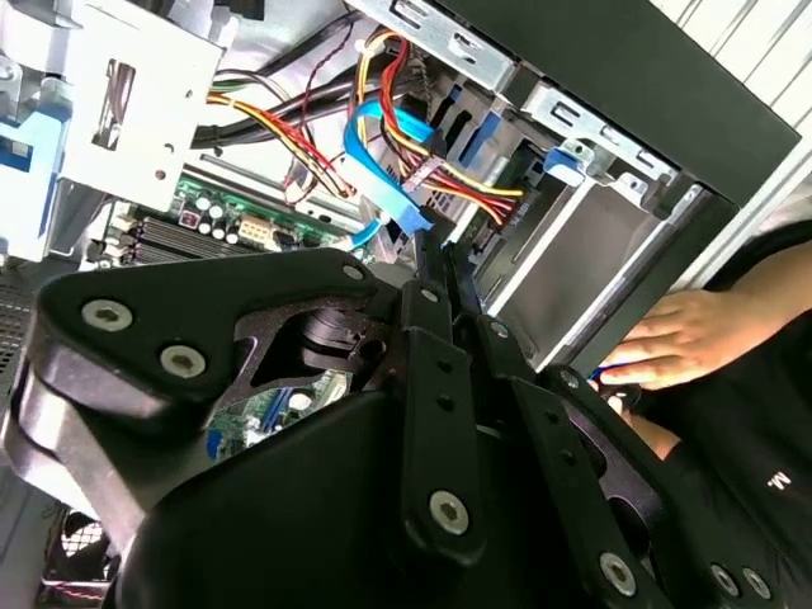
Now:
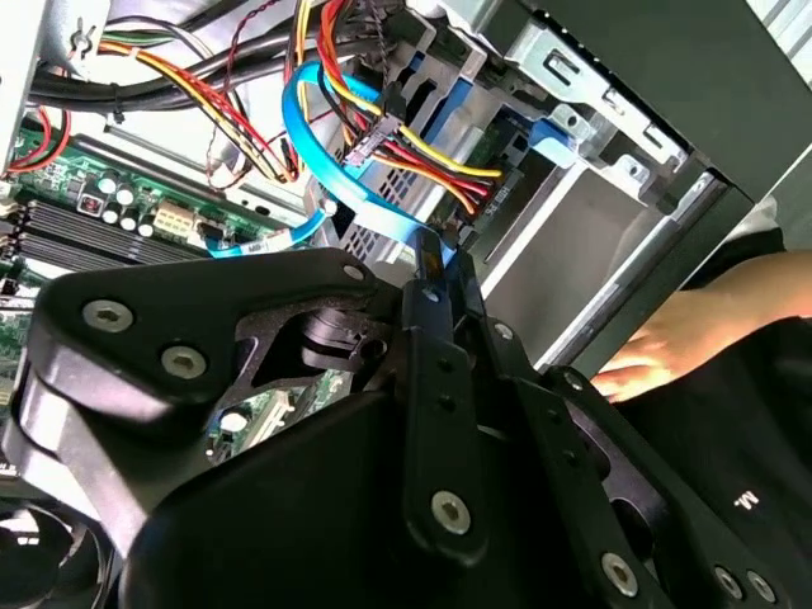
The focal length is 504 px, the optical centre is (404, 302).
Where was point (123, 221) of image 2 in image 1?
[214, 231]
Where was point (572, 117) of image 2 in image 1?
[579, 146]
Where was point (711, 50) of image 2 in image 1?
[686, 93]
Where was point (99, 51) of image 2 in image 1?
[207, 102]
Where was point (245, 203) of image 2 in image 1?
[310, 213]
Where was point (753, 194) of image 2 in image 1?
[735, 200]
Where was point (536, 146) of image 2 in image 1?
[549, 171]
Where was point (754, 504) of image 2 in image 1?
[786, 484]
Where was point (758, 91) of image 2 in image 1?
[731, 121]
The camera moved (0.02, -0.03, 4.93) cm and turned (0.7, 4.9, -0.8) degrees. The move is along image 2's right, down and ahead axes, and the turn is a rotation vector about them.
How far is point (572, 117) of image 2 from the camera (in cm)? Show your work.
In image 1: (579, 146)
Lens distortion: small
Corrected for the turn = (579, 146) rotated by (-0.7, -4.9, 0.8) degrees = (533, 159)
Shift in y = 159 − 117 = 42 px
Pixels from centre = 159 − 302 = -143 px
Depth = (focal length × move down − pixels from centre × move ahead) ÷ shift = (504 × (-0.03) − (-143) × 4.93) ÷ 42 = (-15.12 − (-704.99)) ÷ 42 = 689.87 ÷ 42 = 16.4 cm
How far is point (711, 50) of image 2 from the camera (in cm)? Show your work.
In image 1: (686, 93)
Lens distortion: small
Corrected for the turn = (686, 93) rotated by (-0.7, -4.9, 0.8) degrees = (633, 112)
Shift in x = 633 − 711 = -78 px
Pixels from centre = 633 − 404 = 229 px
Depth = (focal length × move right − pixels from centre × move ahead) ÷ shift = (504 × 0.02 − 229 × 4.93) ÷ (-78) = (10.08 − 1128.97) ÷ (-78) = -1118.89 ÷ (-78) = 14.3 cm
